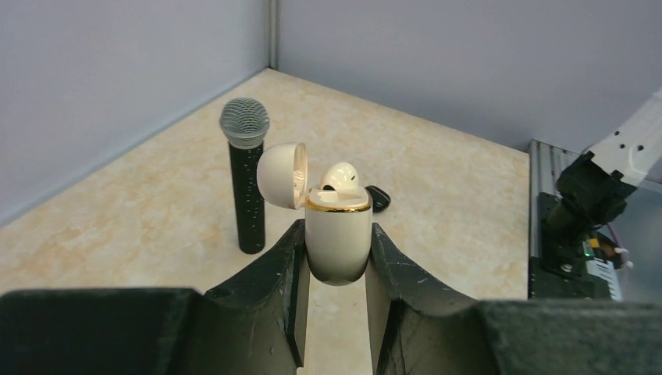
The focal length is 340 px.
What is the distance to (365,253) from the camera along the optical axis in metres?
0.11

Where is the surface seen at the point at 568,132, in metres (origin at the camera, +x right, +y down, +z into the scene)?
(0.539, -0.128, 0.775)

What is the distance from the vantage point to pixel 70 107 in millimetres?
521

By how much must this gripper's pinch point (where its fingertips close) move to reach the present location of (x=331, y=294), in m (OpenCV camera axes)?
(-0.007, 0.124, 0.303)

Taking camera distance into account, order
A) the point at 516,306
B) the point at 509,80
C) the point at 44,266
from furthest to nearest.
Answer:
1. the point at 509,80
2. the point at 44,266
3. the point at 516,306

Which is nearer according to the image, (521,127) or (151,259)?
(151,259)

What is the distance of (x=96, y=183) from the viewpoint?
1.786ft

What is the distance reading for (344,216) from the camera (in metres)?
0.10

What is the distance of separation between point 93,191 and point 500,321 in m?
0.65

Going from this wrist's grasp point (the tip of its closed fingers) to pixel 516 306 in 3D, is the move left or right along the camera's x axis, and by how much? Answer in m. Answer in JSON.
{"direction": "right", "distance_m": 0.018}

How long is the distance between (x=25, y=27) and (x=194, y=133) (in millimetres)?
286

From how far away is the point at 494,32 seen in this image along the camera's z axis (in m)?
0.72

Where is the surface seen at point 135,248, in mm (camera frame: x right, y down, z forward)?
(-280, 85, 466)

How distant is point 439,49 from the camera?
0.79m

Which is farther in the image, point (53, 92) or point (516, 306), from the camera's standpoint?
point (53, 92)

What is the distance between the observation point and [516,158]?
75.9 centimetres

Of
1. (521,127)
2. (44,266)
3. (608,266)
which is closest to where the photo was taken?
(44,266)

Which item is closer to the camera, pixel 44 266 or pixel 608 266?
pixel 44 266

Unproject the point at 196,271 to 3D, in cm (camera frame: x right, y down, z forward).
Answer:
(-18.8, 11.3, 45.2)

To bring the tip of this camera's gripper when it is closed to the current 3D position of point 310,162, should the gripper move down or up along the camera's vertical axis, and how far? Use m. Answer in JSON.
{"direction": "up", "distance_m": 0.067}

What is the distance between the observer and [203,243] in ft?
1.59

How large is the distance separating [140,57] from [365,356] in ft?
2.02

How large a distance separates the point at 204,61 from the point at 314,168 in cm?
36.9

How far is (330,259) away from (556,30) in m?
0.80

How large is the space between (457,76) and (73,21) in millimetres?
744

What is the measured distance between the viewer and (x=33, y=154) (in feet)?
1.63

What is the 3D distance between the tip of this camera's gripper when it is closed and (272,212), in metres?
0.41
